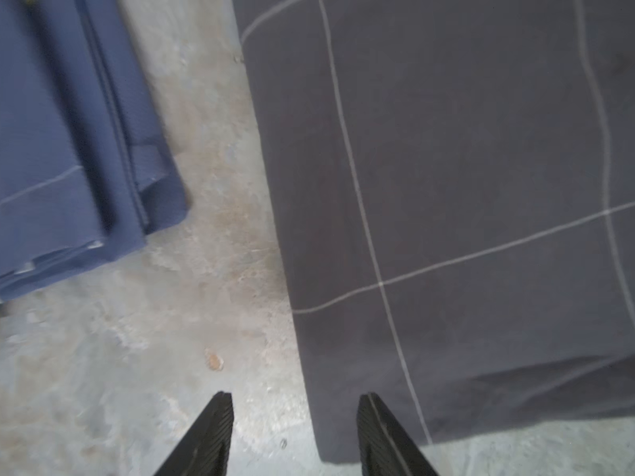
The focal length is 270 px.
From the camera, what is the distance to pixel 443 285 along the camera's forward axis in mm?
117

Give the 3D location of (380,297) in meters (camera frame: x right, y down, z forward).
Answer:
(0.027, 0.025, 0.120)

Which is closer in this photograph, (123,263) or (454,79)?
(454,79)

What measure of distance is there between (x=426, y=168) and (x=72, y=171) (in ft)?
0.49

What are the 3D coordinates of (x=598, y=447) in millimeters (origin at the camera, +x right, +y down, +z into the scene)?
(139, 97, 141)

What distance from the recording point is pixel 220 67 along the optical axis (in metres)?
0.12

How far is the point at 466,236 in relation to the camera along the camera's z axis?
11.2 centimetres

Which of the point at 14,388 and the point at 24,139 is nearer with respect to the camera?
the point at 24,139

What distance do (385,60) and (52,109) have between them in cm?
13.7

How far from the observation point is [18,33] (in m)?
0.10

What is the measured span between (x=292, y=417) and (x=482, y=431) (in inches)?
3.63

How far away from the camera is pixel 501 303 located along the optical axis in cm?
11.5

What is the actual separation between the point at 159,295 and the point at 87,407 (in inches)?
2.93

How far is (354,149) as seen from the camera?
112 millimetres

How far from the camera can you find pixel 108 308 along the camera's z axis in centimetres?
12.9

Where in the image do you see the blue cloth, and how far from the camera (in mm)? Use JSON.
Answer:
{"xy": [16, 156], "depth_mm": 110}

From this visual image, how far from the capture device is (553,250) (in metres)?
0.11
